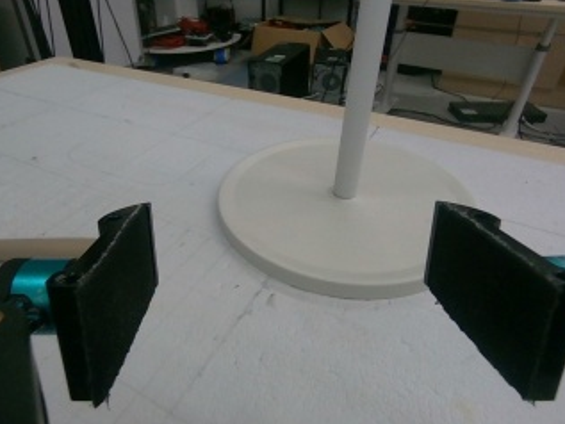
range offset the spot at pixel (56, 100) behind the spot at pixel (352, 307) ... 27.3 centimetres
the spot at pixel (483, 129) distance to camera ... 201.1 centimetres
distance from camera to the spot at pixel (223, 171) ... 37.1 centimetres
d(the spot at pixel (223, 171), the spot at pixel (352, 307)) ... 18.9 centimetres
